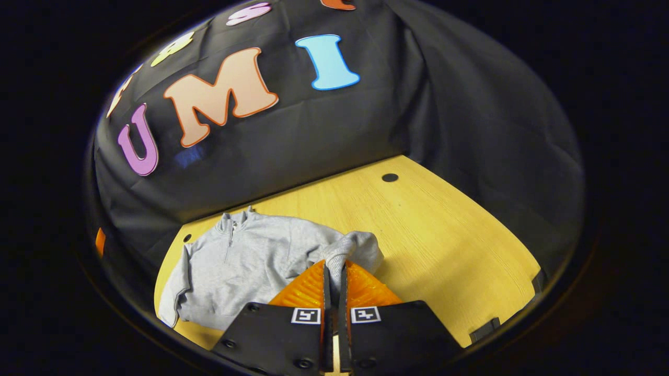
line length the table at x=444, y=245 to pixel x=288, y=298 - 32 centimeters
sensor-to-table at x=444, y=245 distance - 27 centimeters
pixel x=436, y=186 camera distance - 44 centimeters
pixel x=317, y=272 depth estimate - 12 centimeters
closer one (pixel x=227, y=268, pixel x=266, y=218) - Pixel x=227, y=268
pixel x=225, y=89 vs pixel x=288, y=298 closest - Pixel x=288, y=298
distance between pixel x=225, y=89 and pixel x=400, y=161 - 72 centimeters
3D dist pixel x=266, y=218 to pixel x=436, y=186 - 52 centimeters
